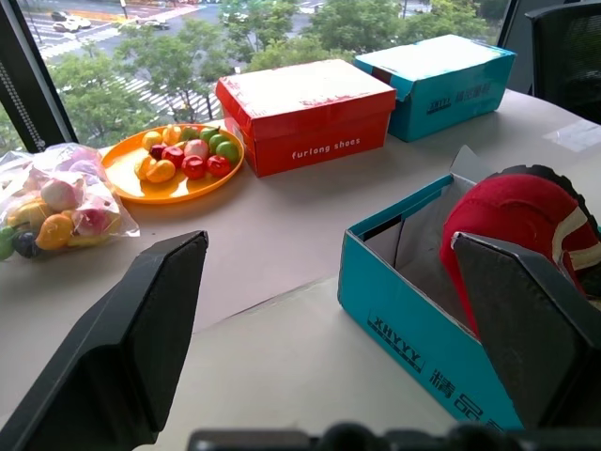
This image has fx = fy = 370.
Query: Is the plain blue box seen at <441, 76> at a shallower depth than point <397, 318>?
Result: No.
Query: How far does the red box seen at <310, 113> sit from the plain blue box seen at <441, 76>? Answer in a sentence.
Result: In the real scene, the plain blue box seen at <441, 76> and the red box seen at <310, 113> are separated by 21.0 centimetres, point to point.
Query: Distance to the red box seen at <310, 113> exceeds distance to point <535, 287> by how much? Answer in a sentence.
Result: From the camera, the red box seen at <310, 113> is more distant than point <535, 287> by 39.6 centimetres.
